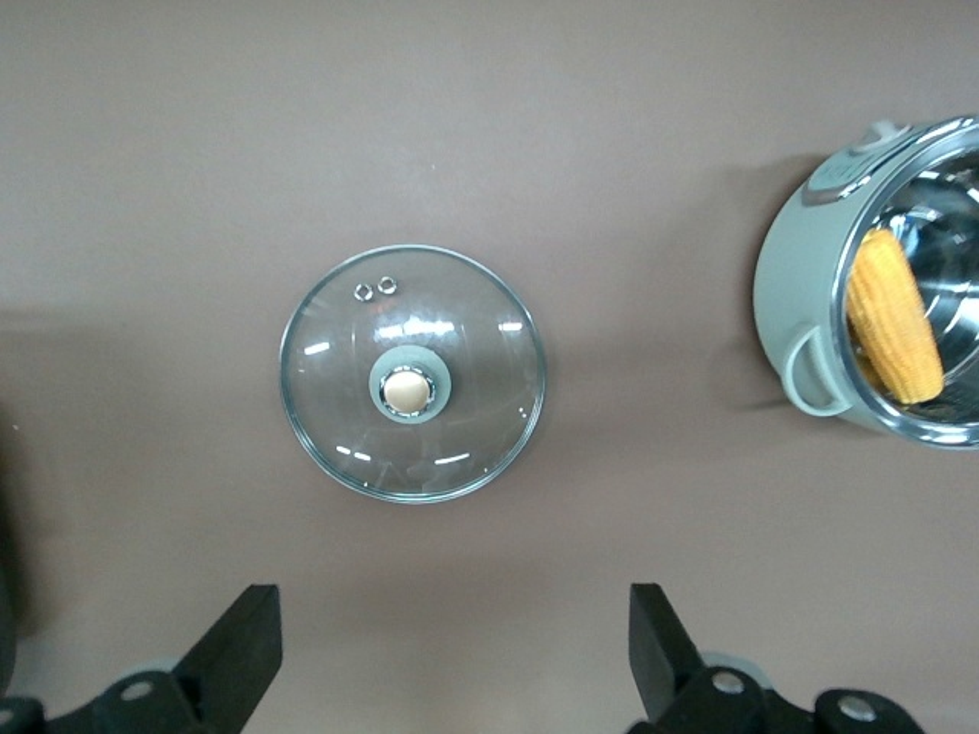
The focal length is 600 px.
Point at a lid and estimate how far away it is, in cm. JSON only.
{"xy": [413, 355], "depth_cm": 52.2}
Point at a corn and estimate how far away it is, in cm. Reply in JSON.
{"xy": [884, 309], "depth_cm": 47.2}
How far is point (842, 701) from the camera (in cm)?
9.8
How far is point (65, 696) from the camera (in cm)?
58.4
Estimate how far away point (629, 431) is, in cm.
56.9
